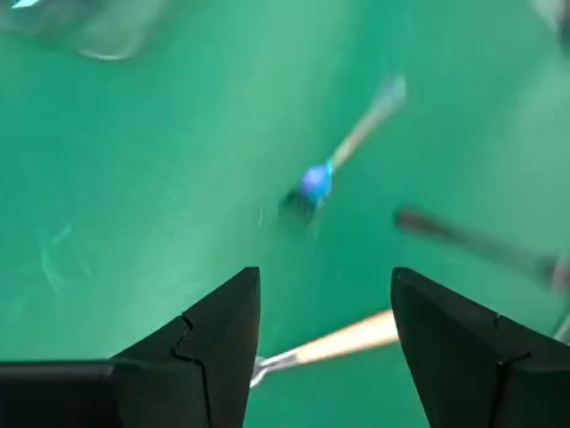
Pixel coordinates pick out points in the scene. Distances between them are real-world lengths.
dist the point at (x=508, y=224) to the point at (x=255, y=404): 10.6 in
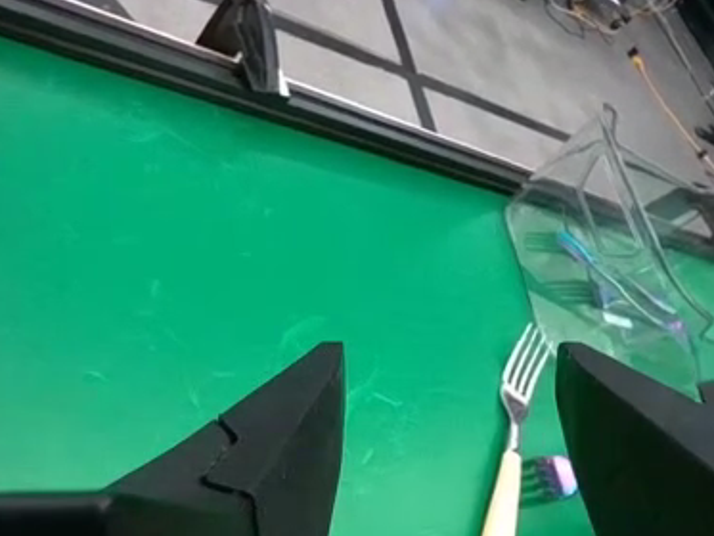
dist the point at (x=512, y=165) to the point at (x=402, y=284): 6.9 in
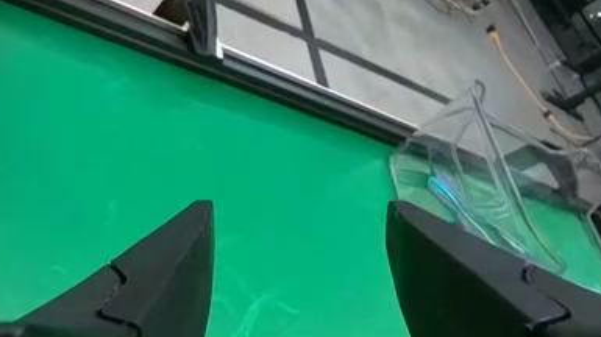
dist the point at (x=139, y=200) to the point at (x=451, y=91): 116.0 in
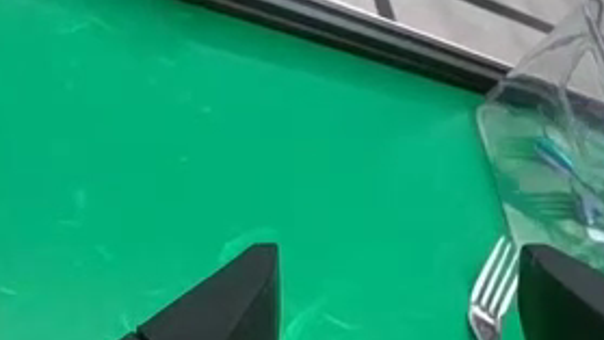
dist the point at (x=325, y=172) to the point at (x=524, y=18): 99.2 in
